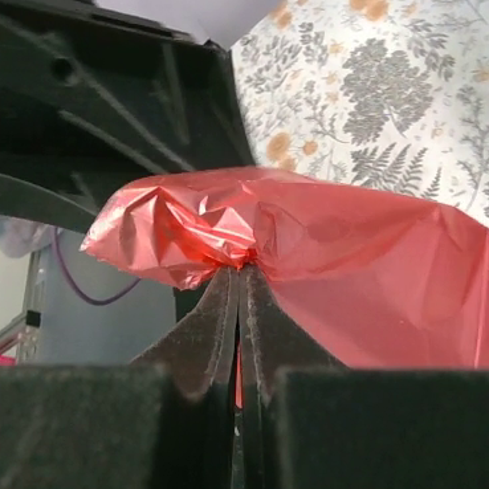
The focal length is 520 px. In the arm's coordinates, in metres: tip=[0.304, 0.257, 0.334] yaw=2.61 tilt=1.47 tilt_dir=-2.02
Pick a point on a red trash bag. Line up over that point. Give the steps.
Red trash bag: pixel (394, 280)
Where the gripper would land: (240, 274)
Offset right in the image ≈ 0.023 m
Offset up in the image ≈ 0.008 m
Image right, in the arm's axes = (cos(yaw), sin(yaw)) = (cos(2.61), sin(2.61)) = (-0.862, 0.507)
Image up, in the arm's axes = (-sin(yaw), cos(yaw)) = (-0.507, -0.862)
Move = offset right × image right + offset up × image up = 0.023 × (-0.862, 0.507) + 0.008 × (-0.507, -0.862) = (-0.024, 0.005) m
Target = tip + move = (0.304, 0.257) + (-0.024, 0.005) = (0.280, 0.262) m
Distance to move = √((-0.024)² + 0.005²) = 0.025 m
Lined up before the move (within 0.02 m)? 0.025 ≥ 0.02, so no
